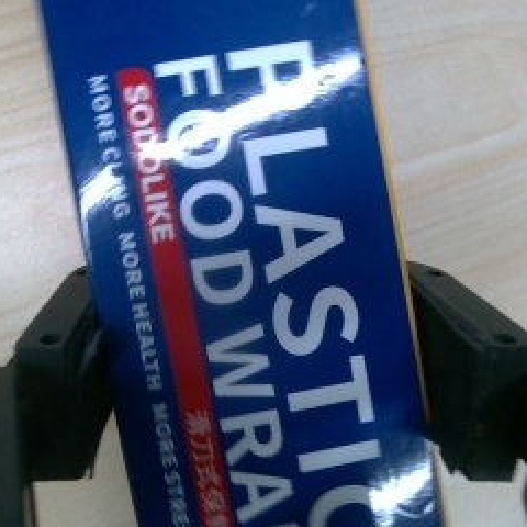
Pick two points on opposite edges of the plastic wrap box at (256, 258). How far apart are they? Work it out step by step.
Actual span: about 5.1 cm
Opposite edges: (95, 288), (395, 234)
Apparent span = sqrt((395 - 95)^2 + (288 - 234)^2) = 305 px
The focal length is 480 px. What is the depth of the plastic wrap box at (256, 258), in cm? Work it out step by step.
Depth = focal length * actual span / apparent span = 480 * 5.1 / 305 = 8.0 cm
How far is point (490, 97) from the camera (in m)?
0.137
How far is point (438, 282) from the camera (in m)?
0.088
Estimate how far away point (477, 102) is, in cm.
13.6
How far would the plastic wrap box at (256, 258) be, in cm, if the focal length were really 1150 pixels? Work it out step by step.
Depth = focal length * actual span / apparent span = 1150 * 5.1 / 305 = 19.2 cm
